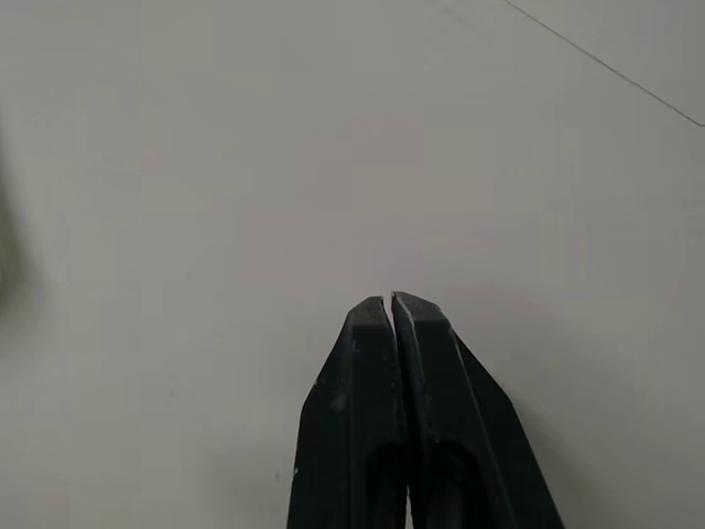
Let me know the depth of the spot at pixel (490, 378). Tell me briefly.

The z-distance from the camera to the spot at pixel (490, 378) is 66 mm.

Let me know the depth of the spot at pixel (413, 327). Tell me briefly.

The z-distance from the camera to the spot at pixel (413, 327) is 74 mm.

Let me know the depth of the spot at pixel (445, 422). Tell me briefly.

The z-distance from the camera to the spot at pixel (445, 422) is 60 mm.

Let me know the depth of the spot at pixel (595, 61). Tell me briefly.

The z-distance from the camera to the spot at pixel (595, 61) is 170 mm.

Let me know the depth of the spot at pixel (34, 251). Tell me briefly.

The z-distance from the camera to the spot at pixel (34, 251) is 141 mm.

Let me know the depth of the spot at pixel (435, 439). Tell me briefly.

The z-distance from the camera to the spot at pixel (435, 439) is 58 mm.

